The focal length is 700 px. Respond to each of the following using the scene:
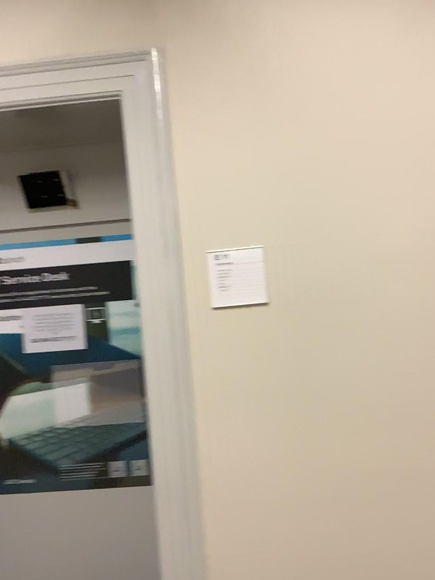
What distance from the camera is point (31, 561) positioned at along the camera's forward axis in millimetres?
3345

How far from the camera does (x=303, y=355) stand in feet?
8.36

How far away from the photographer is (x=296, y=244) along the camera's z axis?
2554 mm

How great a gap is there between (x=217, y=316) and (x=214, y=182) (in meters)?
0.50

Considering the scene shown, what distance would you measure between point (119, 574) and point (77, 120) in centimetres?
208

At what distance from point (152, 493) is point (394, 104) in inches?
68.8

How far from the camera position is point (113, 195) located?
10.7ft

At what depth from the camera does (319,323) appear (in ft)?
8.34

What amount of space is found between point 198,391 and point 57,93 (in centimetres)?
123

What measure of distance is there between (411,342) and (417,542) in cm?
72

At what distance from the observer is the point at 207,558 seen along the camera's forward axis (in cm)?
259

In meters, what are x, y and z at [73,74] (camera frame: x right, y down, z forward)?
(-0.54, -0.81, 2.62)

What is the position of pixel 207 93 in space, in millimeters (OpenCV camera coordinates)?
(-35, -734, 2603)

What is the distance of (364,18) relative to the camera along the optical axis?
2.53 meters

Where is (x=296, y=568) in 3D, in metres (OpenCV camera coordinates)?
(0.29, 1.02, 2.55)

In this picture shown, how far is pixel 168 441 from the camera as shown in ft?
8.41

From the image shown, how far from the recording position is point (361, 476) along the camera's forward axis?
2.52 m

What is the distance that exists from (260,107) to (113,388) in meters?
1.50
